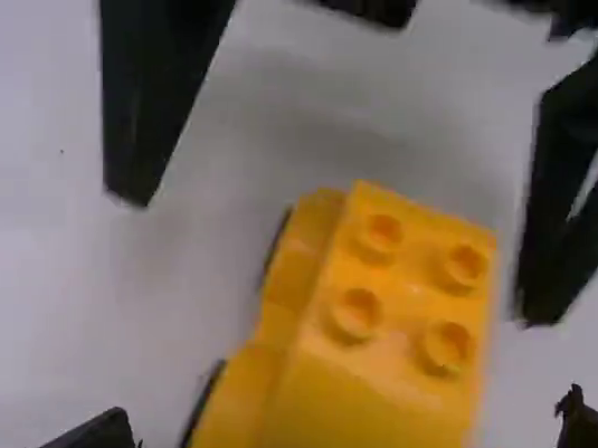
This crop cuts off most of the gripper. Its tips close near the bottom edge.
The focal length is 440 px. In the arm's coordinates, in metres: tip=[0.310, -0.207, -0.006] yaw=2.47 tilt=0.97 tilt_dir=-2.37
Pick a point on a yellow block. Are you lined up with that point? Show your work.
Yellow block: at (333, 425)
Where the gripper would land if it went straight down: (347, 430)
Offset right in the picture ≈ -0.007 m
Offset up in the picture ≈ -0.003 m
Picture right, in the arm's axes = (cos(yaw), sin(yaw)) = (cos(2.47), sin(2.47)) = (-0.783, 0.622)
Picture up, in the arm's axes = (-sin(yaw), cos(yaw)) = (-0.622, -0.783)
Move = offset right × picture right + offset up × picture up = -0.007 × (-0.783, 0.622) + (-0.003) × (-0.622, -0.783) = (0.007, -0.002) m
Target = tip + move = (0.310, -0.207) + (0.007, -0.002) = (0.317, -0.209) m
Distance to move = √(0.007² + (-0.002)²) = 0.007 m
Lined up (within 0.02 m)? 0.007 < 0.02, so yes
